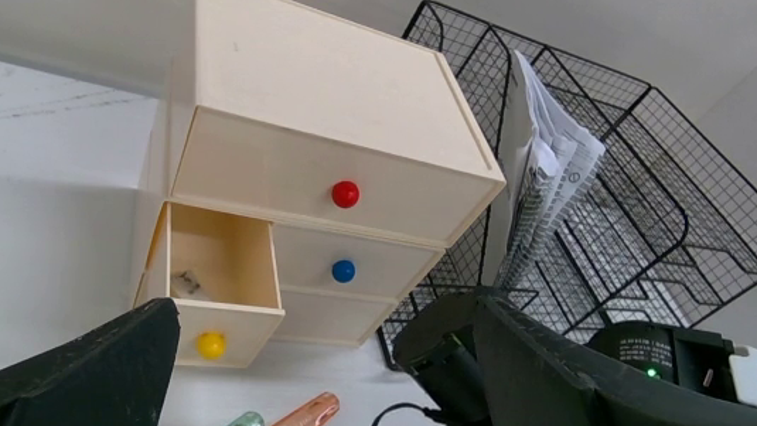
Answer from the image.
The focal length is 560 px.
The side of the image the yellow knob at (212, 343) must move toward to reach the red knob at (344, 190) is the right.
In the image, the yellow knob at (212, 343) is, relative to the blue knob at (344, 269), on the left.
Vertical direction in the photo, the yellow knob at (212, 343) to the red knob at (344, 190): up.
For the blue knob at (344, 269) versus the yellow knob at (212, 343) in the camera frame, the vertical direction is up.
